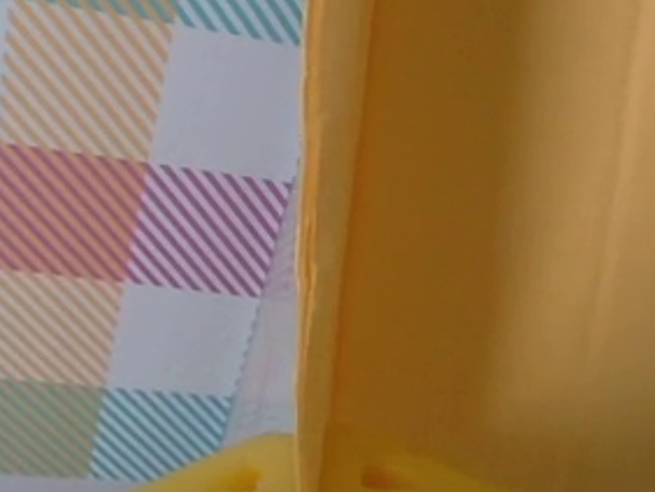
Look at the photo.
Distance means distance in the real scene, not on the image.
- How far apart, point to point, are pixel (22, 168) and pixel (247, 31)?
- 15 cm
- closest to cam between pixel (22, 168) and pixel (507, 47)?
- pixel (507, 47)
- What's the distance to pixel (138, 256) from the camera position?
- 57 cm
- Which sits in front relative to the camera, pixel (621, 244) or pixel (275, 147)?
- pixel (621, 244)
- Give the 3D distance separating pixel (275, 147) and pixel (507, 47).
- 45 cm
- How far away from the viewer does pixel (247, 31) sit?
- 49 cm
